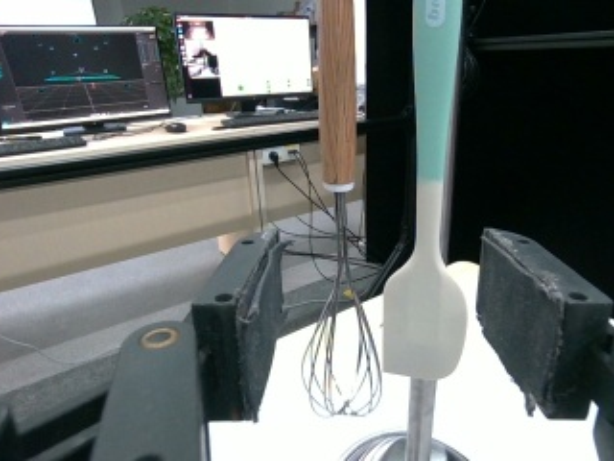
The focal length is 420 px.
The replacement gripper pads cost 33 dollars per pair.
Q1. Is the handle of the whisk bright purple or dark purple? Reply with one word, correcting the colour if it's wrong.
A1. Brown

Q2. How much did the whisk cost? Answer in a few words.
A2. Can't tell from the photo

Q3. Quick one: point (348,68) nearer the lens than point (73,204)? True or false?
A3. True.

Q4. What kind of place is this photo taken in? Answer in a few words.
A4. An office or lab

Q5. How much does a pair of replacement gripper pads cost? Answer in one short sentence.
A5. A pair of replacement gripper pads costs 33 dollars.

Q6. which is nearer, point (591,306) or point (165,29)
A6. Point (591,306).

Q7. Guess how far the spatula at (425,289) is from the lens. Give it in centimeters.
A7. 19.1 centimeters.

